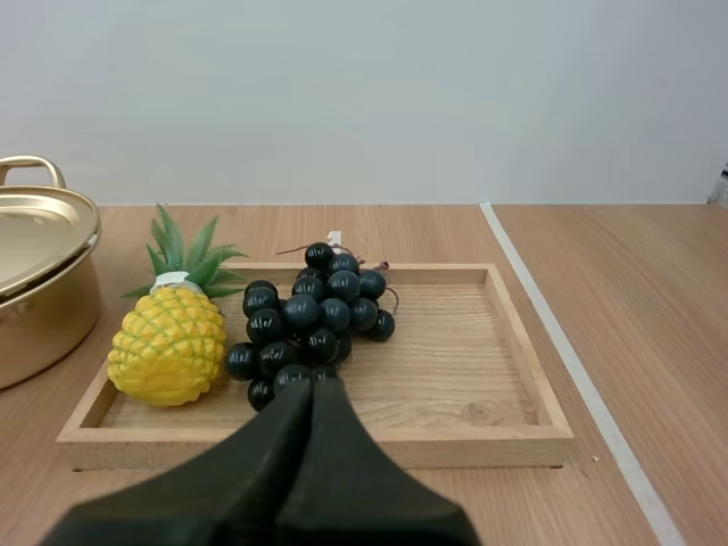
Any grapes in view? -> yes
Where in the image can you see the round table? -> I can't spot any round table.
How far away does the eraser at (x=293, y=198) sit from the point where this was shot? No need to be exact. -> This image doesn't seem to have an eraser in it.
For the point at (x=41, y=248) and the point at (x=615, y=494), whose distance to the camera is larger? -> the point at (x=41, y=248)
